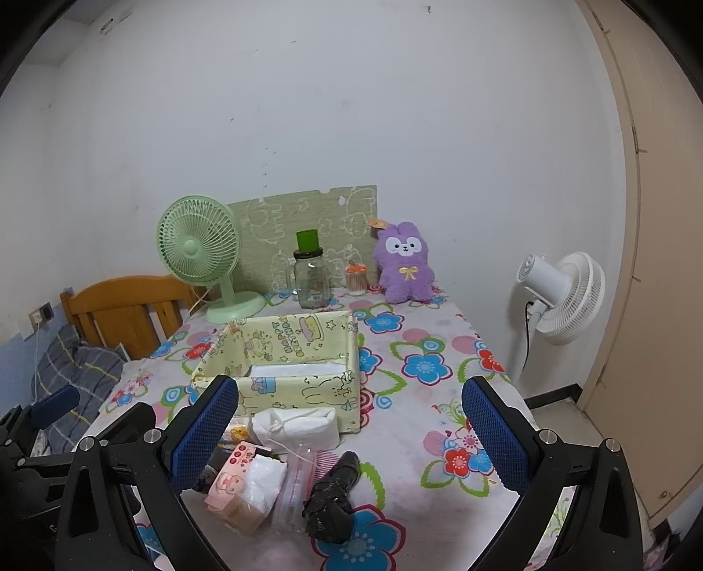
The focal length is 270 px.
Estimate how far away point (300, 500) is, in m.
0.201
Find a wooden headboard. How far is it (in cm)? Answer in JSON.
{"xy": [128, 312], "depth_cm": 79.0}
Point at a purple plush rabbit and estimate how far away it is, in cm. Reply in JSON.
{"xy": [401, 248], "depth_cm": 65.4}
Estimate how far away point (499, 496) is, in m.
0.189
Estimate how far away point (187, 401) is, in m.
0.368
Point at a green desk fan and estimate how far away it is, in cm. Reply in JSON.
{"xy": [198, 236], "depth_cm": 50.6}
